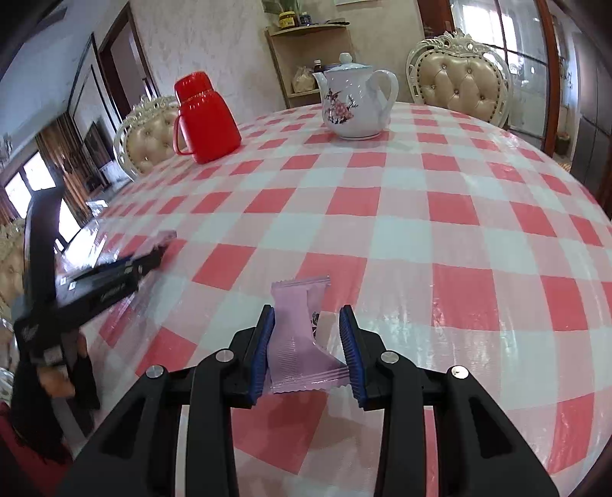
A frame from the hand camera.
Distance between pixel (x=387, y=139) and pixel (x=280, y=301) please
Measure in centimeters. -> 37.7
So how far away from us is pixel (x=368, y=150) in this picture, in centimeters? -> 34.8
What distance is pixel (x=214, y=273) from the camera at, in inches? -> 8.7
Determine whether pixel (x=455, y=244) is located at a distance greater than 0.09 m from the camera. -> Yes
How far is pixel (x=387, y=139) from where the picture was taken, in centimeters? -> 37.1
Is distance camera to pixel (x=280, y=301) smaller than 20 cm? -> Yes
